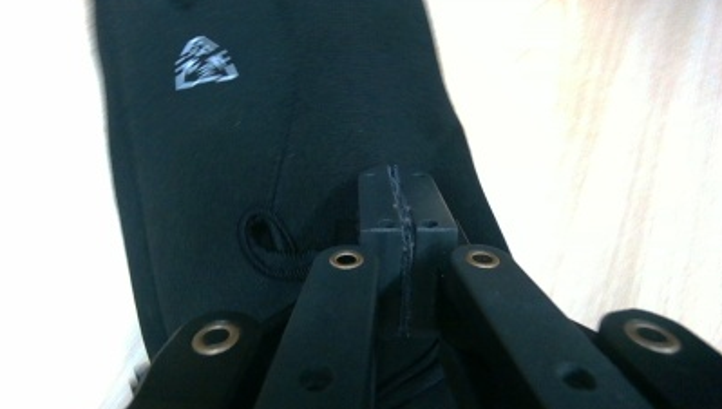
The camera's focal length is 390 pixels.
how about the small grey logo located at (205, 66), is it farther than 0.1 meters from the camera Yes.
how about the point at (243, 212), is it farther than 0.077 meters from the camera Yes.
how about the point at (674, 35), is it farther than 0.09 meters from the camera Yes.
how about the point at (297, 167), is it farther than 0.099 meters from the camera Yes.
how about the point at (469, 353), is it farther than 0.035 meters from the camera Yes.
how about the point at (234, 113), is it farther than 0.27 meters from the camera No.
